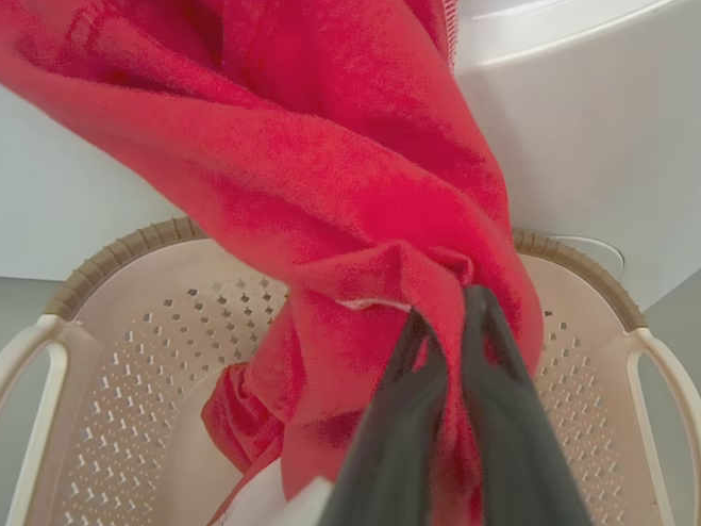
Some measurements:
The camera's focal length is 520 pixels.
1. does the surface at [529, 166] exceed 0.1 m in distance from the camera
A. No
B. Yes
B
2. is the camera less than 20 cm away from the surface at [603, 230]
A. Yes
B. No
B
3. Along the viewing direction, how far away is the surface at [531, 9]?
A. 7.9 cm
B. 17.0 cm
B
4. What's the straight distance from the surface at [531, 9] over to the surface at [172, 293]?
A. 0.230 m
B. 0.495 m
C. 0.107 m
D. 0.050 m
A
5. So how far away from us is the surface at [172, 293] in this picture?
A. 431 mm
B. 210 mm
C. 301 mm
C
